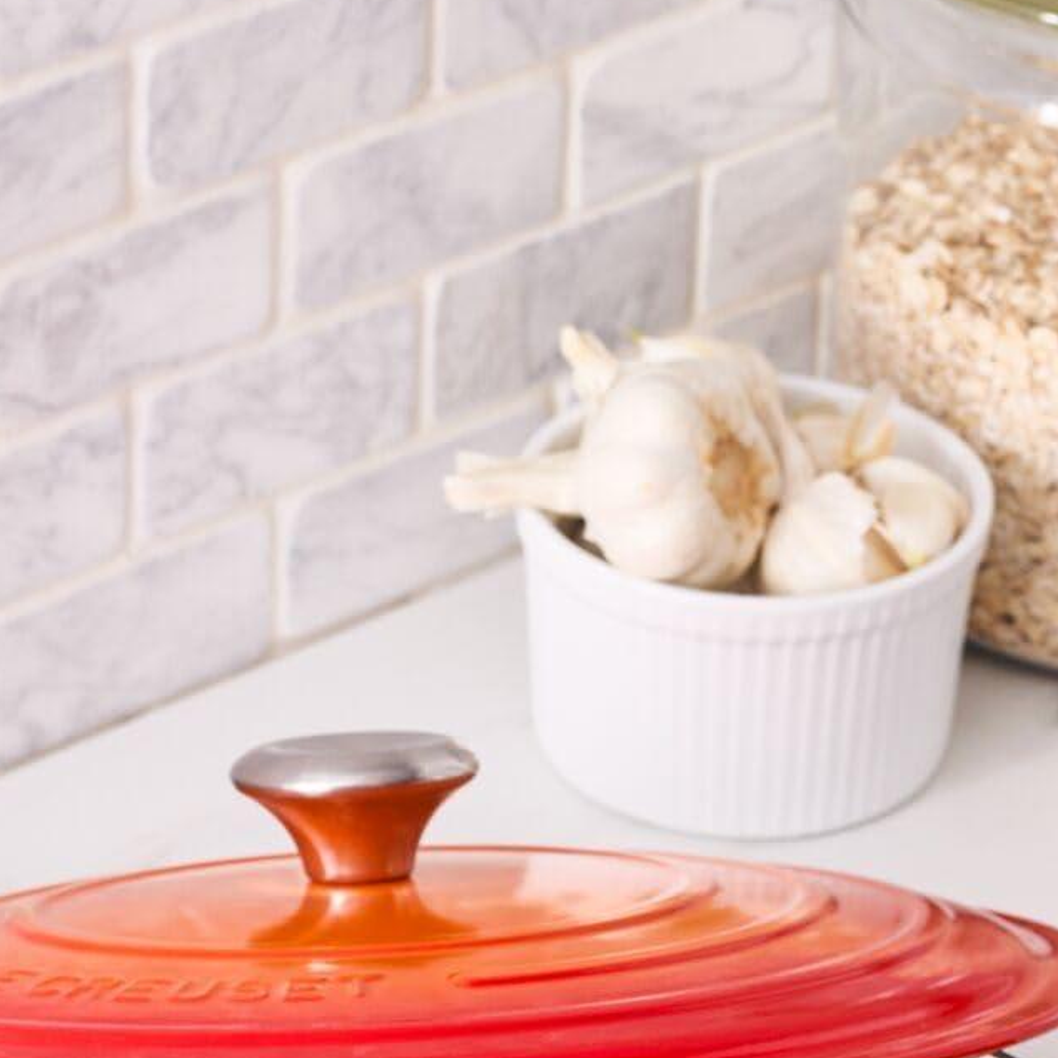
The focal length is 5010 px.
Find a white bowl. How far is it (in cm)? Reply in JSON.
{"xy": [750, 670], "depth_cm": 128.3}
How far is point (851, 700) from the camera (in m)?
1.296
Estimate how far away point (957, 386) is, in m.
1.333
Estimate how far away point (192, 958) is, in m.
0.918
